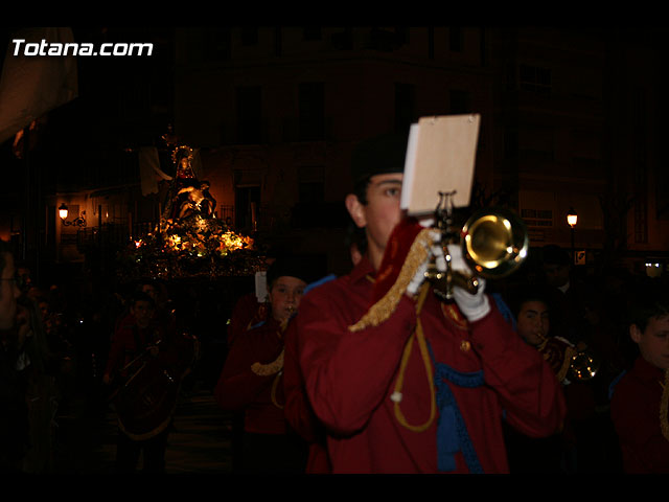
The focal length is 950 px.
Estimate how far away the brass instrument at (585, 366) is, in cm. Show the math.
Endpoints: (568, 367), (599, 367)
Real size ≈ 22.5 cm
Size in pixels = 599 − 568 = 31 px
Depth = focal length × real size ÷ size in pixels = 950 × 22.5 ÷ 31 = 689.5 cm
